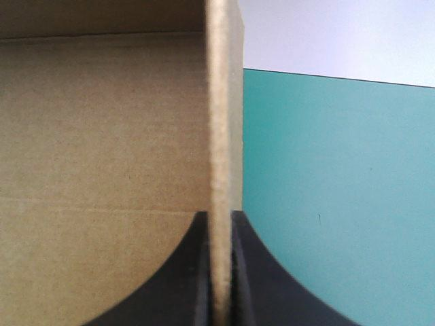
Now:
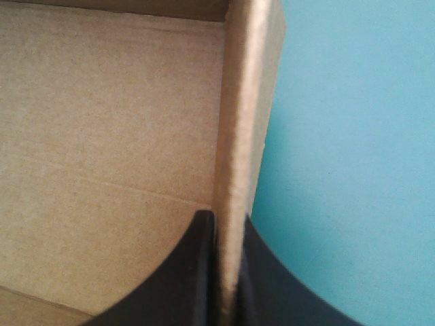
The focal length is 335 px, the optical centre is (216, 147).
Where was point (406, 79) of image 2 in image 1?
[287, 187]
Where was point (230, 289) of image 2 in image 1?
moved
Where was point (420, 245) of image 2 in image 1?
hidden
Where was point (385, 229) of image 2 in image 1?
hidden
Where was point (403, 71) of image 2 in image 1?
[286, 183]
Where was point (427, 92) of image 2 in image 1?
[298, 195]
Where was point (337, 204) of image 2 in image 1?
hidden
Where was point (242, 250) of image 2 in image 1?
on the gripper
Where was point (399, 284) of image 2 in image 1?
hidden
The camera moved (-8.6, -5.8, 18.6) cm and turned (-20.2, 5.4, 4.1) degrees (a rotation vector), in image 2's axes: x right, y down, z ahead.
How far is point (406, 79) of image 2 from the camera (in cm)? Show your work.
Same point in image 1: (287, 187)
Lens distortion: small
With the camera's turn undone = (287, 187) rotated by (20.2, -5.4, -4.1) degrees = (254, 63)
Disparity in x = 254 - 406 = -152 px
Pixels from centre = 254 - 216 = 38 px
Depth = (focal length * move right - pixels from centre * move ahead) / disparity = (335 * (-8.6) - 38 * 18.6) / (-152) = (-2881 - 706.8) / (-152) = -3587.8 / (-152) = 23.6 cm
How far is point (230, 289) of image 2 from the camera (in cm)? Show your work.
Same point in image 1: it moved, so can't triangulate
Depth ≈ 8.9 cm
